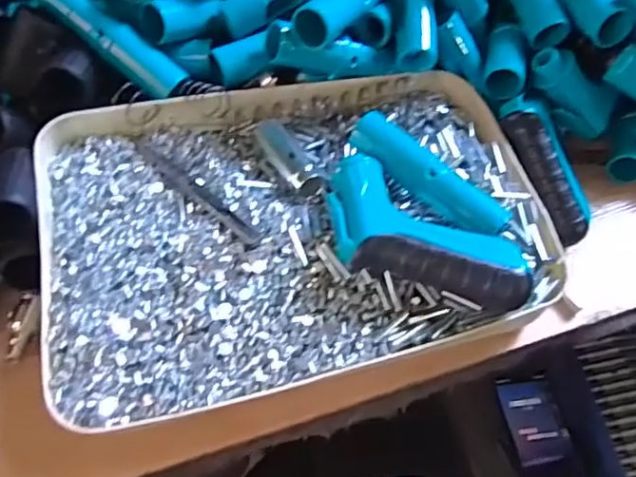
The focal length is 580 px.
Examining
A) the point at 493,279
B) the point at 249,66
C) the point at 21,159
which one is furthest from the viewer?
the point at 249,66

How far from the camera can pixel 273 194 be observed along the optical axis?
402mm

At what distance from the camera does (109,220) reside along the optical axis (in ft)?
1.244

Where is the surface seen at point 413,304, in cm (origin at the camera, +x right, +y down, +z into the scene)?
(5.9, 4.1, 35.8)

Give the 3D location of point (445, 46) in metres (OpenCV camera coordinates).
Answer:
(0.102, -0.154, 0.461)

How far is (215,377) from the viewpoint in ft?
1.072

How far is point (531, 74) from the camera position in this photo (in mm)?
443

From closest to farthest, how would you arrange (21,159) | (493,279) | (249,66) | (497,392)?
1. (493,279)
2. (21,159)
3. (249,66)
4. (497,392)

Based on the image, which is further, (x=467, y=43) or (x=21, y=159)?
(x=467, y=43)

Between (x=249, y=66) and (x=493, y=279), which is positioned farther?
(x=249, y=66)

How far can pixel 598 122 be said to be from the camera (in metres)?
0.464

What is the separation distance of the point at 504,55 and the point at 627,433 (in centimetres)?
41.0

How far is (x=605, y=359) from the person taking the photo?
62.8 centimetres

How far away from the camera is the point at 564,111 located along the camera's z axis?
45.5cm

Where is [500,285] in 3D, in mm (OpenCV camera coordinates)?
(104, 27, 329)

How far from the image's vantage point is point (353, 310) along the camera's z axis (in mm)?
353

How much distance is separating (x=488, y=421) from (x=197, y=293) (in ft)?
1.532

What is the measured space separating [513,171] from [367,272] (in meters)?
0.145

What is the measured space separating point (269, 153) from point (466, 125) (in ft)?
0.519

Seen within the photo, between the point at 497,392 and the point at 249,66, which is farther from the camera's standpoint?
the point at 497,392

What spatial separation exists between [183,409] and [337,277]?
4.67 inches

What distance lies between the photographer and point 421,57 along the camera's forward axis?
1.405ft

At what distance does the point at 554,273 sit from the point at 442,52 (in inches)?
7.86
